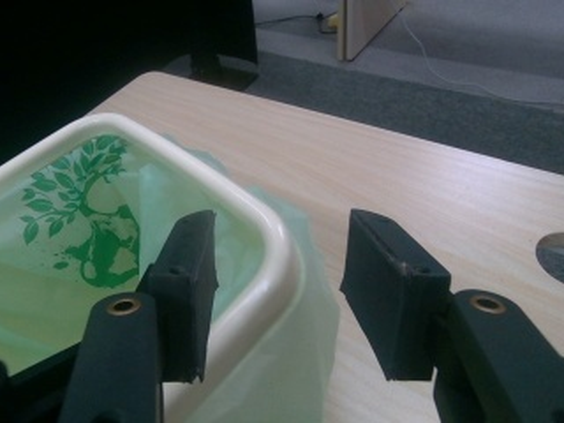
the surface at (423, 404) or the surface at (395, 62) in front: The surface at (423, 404).
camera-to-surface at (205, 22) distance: 1.413 meters.
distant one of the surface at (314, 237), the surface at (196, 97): The surface at (196, 97).
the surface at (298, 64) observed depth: 1.747 meters.
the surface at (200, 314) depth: 0.077 meters.
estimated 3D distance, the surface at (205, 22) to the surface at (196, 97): 1.087 meters.
